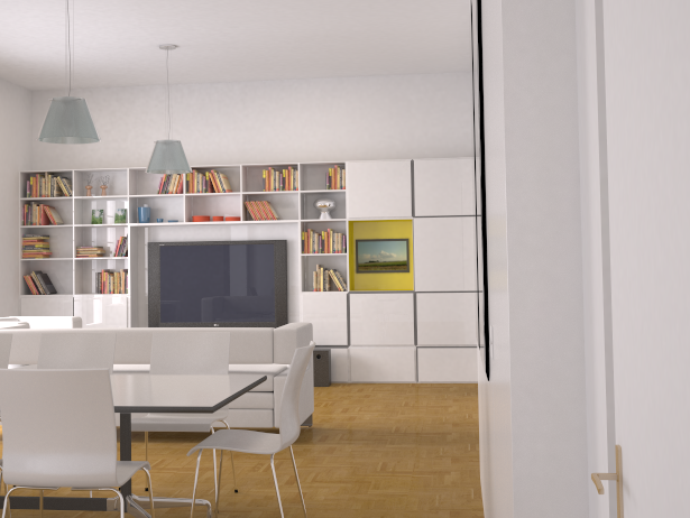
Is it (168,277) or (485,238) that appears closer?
(485,238)

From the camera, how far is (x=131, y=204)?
11.5 meters

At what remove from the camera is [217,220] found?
11.4m

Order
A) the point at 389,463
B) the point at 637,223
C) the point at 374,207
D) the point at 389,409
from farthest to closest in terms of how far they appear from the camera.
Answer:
the point at 374,207, the point at 389,409, the point at 389,463, the point at 637,223

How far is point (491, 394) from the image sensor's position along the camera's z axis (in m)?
3.55

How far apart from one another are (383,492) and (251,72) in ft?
21.2

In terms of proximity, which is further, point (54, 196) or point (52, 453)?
point (54, 196)

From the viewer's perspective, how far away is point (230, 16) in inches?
338

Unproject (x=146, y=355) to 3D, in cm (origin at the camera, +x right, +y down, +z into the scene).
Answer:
(-149, 73, 746)

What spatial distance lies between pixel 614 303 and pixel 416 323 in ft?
31.0

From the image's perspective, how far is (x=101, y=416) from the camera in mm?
3899

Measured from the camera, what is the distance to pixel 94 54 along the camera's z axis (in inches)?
393

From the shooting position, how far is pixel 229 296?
11500 mm

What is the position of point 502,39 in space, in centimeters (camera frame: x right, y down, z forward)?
(36, -50, 226)

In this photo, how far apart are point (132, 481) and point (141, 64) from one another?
567 cm

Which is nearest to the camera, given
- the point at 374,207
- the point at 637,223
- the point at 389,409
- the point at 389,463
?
the point at 637,223

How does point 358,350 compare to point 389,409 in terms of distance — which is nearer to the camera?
point 389,409

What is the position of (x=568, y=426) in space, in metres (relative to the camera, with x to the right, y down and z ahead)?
(0.49, 0.37, 2.24)

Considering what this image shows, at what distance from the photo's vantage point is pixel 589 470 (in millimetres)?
2211

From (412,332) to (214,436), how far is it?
6.33 metres

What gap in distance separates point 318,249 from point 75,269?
2.87 metres

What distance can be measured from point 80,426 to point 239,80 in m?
8.14

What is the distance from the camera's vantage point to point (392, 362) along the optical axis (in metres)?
11.1
